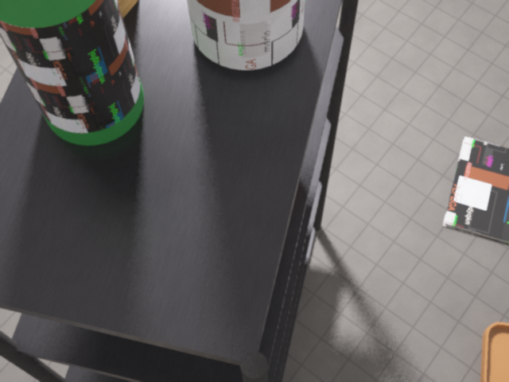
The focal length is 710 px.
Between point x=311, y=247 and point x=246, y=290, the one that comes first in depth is point x=246, y=290.
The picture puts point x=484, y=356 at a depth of 38.5 inches.
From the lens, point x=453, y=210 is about 42.6 inches away.
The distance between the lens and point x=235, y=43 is 16.7 inches.
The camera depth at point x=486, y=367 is 38.2 inches.
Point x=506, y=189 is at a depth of 43.2 inches.
